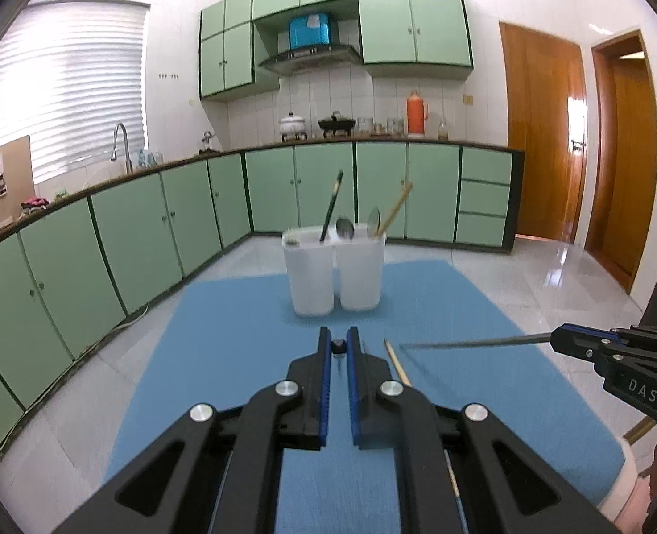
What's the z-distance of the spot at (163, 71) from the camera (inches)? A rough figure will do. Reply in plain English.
The distance from the camera to the spot at (163, 71) is 61 inches.
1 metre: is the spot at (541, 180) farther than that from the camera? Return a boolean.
true
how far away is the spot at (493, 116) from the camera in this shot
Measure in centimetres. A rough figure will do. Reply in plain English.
The spot at (493, 116) sits 175 centimetres from the camera.
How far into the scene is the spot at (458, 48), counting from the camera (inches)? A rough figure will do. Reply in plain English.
Along the camera's viewing axis, the spot at (458, 48) is 50 inches out.
